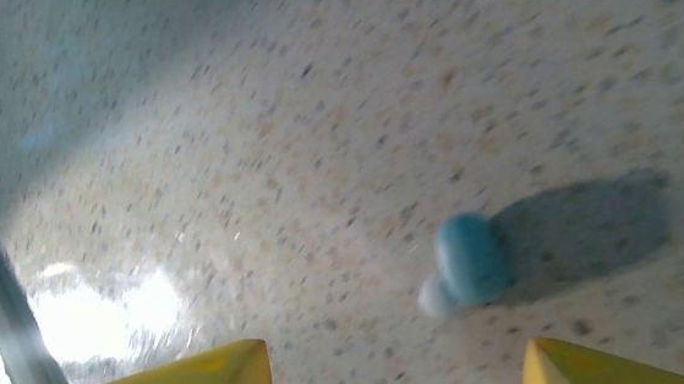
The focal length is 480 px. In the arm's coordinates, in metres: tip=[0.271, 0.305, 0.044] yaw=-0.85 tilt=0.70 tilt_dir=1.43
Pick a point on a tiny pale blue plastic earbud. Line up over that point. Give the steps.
Tiny pale blue plastic earbud: at (472, 278)
Where the gripper would land: (458, 325)
Error right in the picture ≈ 0.007 m
Error up in the picture ≈ 0.014 m
Picture right, in the arm's axes = (cos(yaw), sin(yaw)) = (cos(-0.85), sin(-0.85)) = (0.660, -0.751)
Picture up, in the arm's axes = (-sin(yaw), cos(yaw)) = (0.751, 0.660)
Move = error right × picture right + error up × picture up = 0.007 × (0.660, -0.751) + 0.014 × (0.751, 0.660) = (0.015, 0.004) m
Target = tip + move = (0.271, 0.305) + (0.015, 0.004) = (0.286, 0.309) m
Length of the move = √(0.015² + 0.004²) = 0.016 m
Lined up before moving (within 0.02 m)? 0.016 < 0.02, so yes
